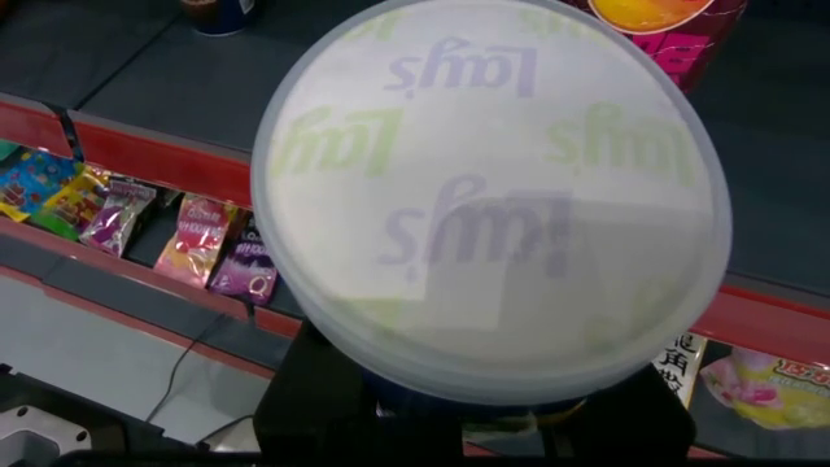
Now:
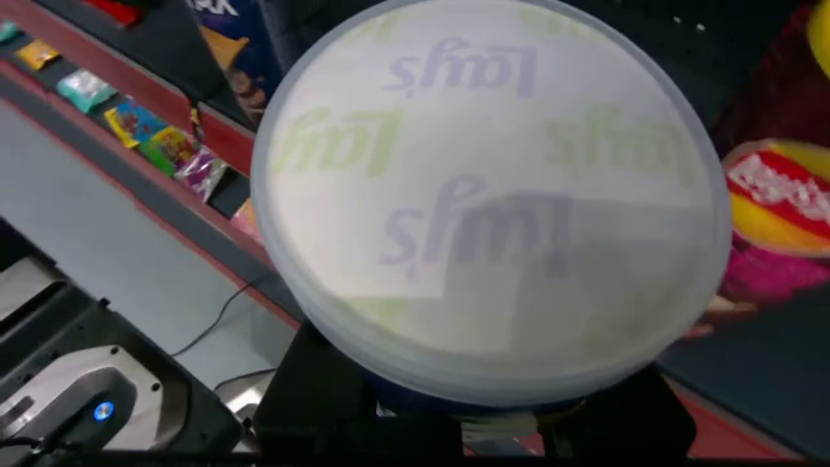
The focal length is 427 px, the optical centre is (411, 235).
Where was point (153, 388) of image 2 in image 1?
[79, 438]
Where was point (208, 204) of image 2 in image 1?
[124, 258]
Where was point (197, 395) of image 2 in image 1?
[134, 431]
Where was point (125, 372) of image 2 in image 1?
[40, 432]
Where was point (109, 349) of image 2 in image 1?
[15, 412]
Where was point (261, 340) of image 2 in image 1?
[222, 398]
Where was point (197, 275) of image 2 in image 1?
[135, 348]
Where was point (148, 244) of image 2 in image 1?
[70, 330]
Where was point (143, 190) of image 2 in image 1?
[52, 273]
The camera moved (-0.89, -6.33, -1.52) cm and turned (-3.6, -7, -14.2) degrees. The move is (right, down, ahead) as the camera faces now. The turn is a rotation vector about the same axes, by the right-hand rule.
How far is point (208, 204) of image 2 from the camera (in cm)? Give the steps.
In image 1: (124, 258)
Lens distortion: small
With the camera's turn undone = (124, 258) rotated by (3.6, 7, 14.2) degrees = (199, 170)
Parallax in y = 170 − 204 = -34 px
Pixels from centre = 170 − 235 = -65 px
Depth = (focal length × move down − pixels from centre × move ahead) ÷ parallax = (427 × (-6.33) − (-65) × (-1.52)) ÷ (-34) = (-2702.91 − 98.8) ÷ (-34) = -2801.71 ÷ (-34) = 82.4 cm
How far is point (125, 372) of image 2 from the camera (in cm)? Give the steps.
In image 1: (40, 432)
Lens distortion: small
With the camera's turn undone = (40, 432) rotated by (3.6, 7, 14.2) degrees = (100, 305)
Parallax in y = 305 − 372 = -67 px
Pixels from centre = 305 − 235 = 70 px
Depth = (focal length × move down − pixels from centre × move ahead) ÷ parallax = (427 × (-6.33) − 70 × (-1.52)) ÷ (-67) = (-2702.91 − (-106.4)) ÷ (-67) = -2596.51 ÷ (-67) = 38.8 cm
